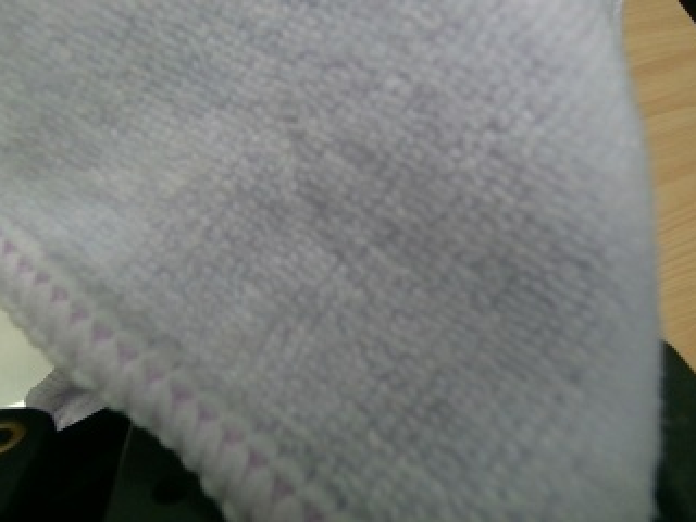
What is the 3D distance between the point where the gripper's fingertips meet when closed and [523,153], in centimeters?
6.2

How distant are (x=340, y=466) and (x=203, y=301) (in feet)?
0.075

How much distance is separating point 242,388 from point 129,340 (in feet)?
0.045

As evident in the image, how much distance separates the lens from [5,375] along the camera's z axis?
0.818 feet

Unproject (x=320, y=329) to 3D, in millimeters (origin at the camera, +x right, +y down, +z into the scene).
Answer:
(-3, 7, 51)

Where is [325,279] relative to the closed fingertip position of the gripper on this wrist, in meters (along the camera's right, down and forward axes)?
(-0.009, 0.000, -0.060)

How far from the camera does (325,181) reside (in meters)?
0.054

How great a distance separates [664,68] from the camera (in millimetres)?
398

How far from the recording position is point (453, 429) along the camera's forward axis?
0.049 meters

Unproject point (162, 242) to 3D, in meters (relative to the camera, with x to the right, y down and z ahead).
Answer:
(-0.021, -0.002, 0.054)

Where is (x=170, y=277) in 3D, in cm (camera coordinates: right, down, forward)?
(-2.0, 0.2, 5.3)

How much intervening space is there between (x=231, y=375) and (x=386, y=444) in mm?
18

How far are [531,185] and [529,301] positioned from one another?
0.012 m

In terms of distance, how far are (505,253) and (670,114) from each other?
0.426 metres

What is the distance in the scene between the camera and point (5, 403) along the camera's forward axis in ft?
0.803

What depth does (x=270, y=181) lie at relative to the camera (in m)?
0.055

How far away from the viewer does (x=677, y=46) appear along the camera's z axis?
0.409 m

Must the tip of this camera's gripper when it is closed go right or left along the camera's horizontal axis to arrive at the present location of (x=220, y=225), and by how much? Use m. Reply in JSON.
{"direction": "left", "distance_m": 0.021}

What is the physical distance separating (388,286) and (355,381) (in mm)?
11

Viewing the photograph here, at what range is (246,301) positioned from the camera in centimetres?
5.2

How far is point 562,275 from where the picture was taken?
0.051 meters
